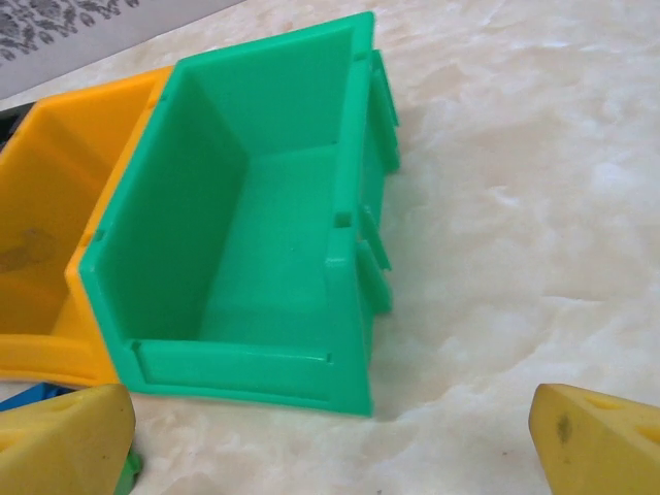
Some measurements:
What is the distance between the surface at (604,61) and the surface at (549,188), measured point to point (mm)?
96
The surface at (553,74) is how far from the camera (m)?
0.242
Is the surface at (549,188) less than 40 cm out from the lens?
yes
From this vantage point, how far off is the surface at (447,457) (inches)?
6.4
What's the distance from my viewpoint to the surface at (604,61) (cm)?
23.4
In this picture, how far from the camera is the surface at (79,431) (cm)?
7.5
